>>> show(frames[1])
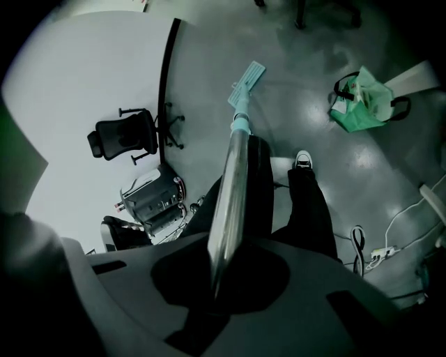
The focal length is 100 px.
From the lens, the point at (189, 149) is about 1.3 m away.
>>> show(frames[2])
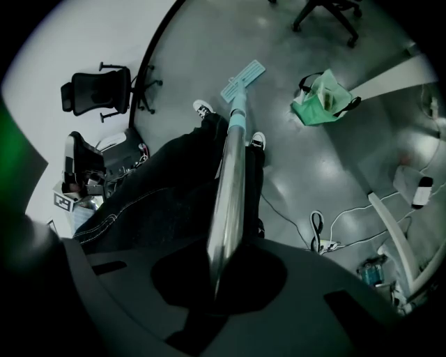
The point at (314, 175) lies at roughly 0.6 m from the camera.
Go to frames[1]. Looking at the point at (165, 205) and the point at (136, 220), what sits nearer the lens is the point at (136, 220).
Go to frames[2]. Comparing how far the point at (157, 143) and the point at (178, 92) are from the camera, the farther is the point at (157, 143).
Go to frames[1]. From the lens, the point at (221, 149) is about 1.0 m away.
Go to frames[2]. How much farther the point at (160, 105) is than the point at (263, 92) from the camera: 0.5 m.
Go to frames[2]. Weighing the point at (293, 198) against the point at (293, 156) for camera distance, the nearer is the point at (293, 156).
